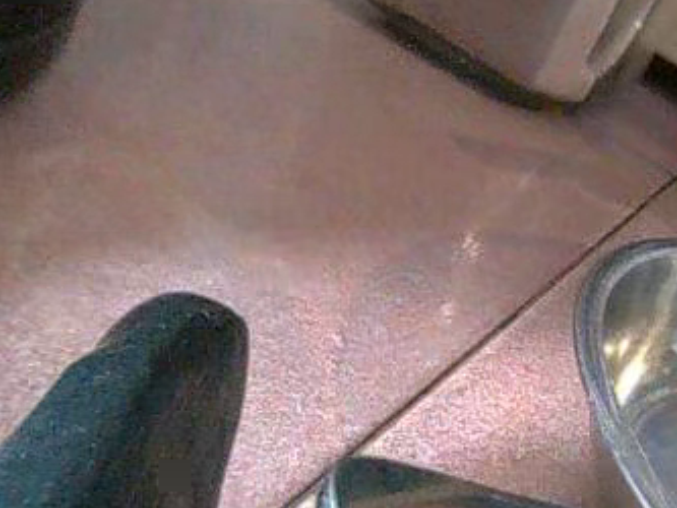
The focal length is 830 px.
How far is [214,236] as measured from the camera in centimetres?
19.3

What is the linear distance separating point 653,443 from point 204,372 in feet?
0.386

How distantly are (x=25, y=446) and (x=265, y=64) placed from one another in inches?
8.82

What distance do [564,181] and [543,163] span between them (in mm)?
12

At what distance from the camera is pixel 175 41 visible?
26.9cm

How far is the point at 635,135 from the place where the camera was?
0.348 m

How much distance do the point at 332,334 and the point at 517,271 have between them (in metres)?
0.069

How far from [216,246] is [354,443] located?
0.198ft

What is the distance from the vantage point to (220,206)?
20.4cm

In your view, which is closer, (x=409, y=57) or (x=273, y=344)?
(x=273, y=344)

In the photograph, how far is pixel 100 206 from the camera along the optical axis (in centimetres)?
19.0

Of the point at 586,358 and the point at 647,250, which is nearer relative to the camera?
the point at 586,358

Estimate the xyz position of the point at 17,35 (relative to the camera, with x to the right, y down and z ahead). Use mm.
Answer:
(-65, -45, 182)

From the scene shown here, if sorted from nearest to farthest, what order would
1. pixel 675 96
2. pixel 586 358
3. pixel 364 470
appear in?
pixel 364 470 < pixel 586 358 < pixel 675 96

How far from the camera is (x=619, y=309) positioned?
17.1cm

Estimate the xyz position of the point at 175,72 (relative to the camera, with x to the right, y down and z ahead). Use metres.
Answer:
(-0.047, -0.053, 0.253)

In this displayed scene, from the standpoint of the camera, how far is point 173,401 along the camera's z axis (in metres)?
0.079

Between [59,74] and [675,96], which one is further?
[675,96]

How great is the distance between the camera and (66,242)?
17.7 centimetres

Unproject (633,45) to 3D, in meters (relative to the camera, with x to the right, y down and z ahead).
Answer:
(0.121, -0.086, 0.327)

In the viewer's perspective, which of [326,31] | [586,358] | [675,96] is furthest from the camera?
[675,96]

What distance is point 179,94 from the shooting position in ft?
0.797

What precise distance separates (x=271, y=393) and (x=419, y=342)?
41 millimetres
